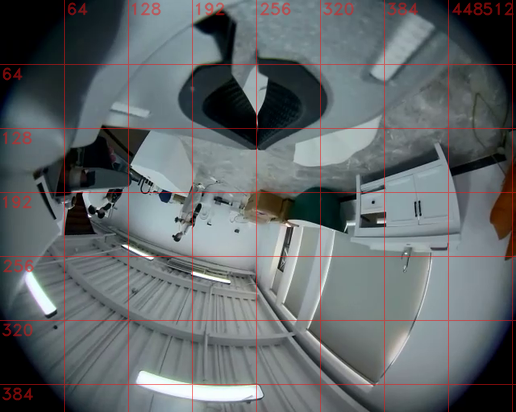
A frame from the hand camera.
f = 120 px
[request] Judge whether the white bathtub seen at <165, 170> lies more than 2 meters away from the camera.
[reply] No.
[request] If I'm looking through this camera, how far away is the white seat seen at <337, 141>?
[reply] 0.68 meters.
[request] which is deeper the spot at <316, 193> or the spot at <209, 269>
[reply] The spot at <209, 269>.
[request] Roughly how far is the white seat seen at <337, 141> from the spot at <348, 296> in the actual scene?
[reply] 1.91 meters.
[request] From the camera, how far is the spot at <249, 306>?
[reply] 2.60 meters.
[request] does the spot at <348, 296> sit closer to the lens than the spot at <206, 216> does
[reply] Yes.
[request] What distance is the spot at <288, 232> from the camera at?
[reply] 3.53 meters.
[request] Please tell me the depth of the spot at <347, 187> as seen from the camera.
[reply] 1.48 meters.
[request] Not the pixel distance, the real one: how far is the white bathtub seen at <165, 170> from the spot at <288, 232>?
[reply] 3.30 meters.
